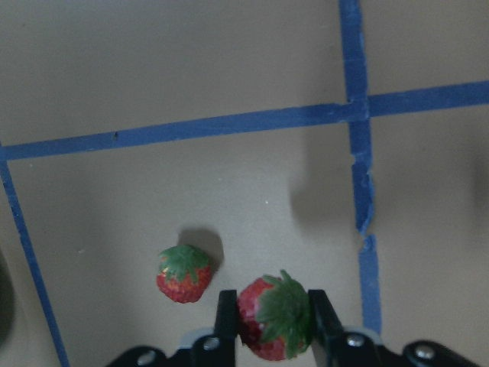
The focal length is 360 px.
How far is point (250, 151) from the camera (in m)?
0.188
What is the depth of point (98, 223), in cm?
23.3
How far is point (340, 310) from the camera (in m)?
0.197
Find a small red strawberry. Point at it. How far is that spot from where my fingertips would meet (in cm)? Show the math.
Where the fingertips would meet: at (272, 312), depth ≈ 16.0 cm
Small red strawberry: at (184, 277), depth ≈ 19.6 cm
Forward = object depth - fingertip depth = 19.6 - 16.0 = 3.6 cm
Right of the fingertips ≈ -4.6 cm
Down from the fingertips ≈ -0.7 cm
Distance = sqrt(forward^2 + right^2 + down^2) = sqrt(3.6^2 + (-4.6)^2 + (-0.7)^2) = 5.9 cm
